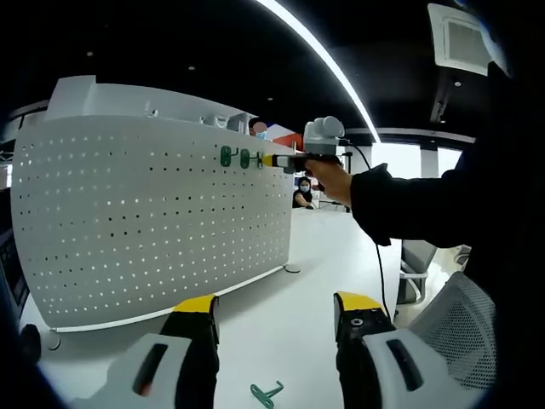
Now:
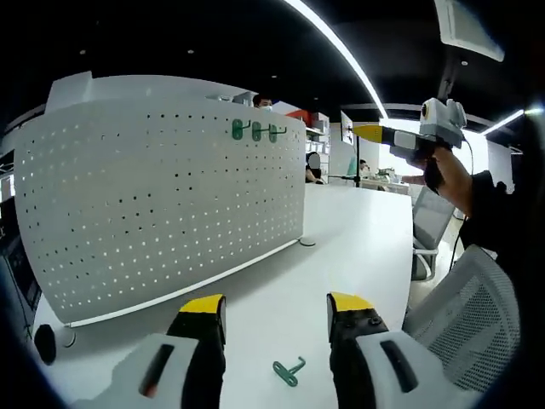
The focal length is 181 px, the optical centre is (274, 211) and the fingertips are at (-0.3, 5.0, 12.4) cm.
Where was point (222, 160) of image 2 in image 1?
[210, 186]
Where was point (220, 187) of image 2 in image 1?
[207, 211]
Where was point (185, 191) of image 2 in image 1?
[172, 214]
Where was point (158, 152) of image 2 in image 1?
[151, 175]
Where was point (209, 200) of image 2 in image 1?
[195, 224]
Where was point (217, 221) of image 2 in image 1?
[202, 245]
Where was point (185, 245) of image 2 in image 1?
[170, 267]
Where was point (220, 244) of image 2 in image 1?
[205, 268]
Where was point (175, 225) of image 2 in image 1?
[161, 247]
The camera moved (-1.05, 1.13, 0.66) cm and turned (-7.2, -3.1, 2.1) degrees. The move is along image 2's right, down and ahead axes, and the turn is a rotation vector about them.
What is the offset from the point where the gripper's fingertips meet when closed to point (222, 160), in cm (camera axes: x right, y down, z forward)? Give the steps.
Match in image 1: (210, 186)
Lens distortion: small
Corrected for the turn = (210, 186) rotated by (7.2, 3.1, -2.1) degrees = (218, 165)
Parallax in y = 165 − 160 = 5 px, too small to triangulate
Depth ≈ 32.6 cm
Right of the camera ≈ -9.9 cm
Down from the camera ≈ -9.6 cm
Offset = (right, down, depth) − fingertips = (-9.9, -9.6, 32.6) − (-0.3, 5.0, 12.4) = (-9.6, -14.6, 20.2) cm
Between the fingers? no
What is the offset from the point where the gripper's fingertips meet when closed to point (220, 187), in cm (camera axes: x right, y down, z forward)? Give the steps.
Match in image 1: (207, 211)
Lens distortion: small
Corrected for the turn = (207, 211) rotated by (7.2, 3.1, -2.1) degrees = (217, 191)
Parallax in y = 191 − 187 = 4 px, too small to triangulate
Depth ≈ 33.4 cm
Right of the camera ≈ -10.4 cm
Down from the camera ≈ -4.6 cm
Offset = (right, down, depth) − fingertips = (-10.4, -4.6, 33.4) − (-0.3, 5.0, 12.4) = (-10.1, -9.6, 21.0) cm
Between the fingers? no
